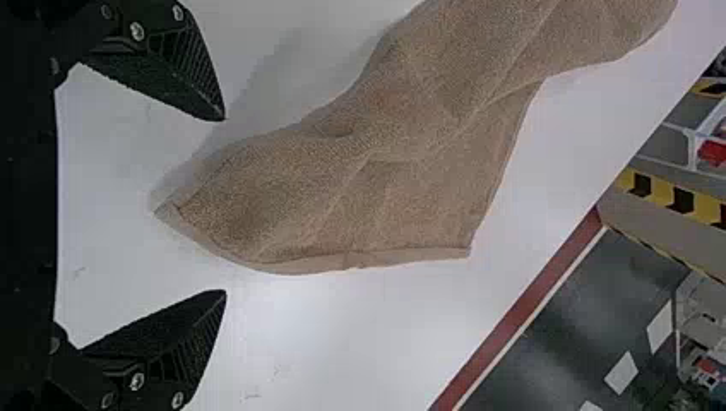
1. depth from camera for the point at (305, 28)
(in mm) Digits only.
233
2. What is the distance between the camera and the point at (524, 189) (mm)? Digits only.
432
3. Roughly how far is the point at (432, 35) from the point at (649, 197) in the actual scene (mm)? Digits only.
2202
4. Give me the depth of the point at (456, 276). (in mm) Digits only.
437
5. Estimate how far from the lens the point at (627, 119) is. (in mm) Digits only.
490
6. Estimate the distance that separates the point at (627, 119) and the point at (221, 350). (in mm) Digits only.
552
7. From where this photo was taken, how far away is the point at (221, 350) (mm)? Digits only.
300
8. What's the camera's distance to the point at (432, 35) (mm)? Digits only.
271
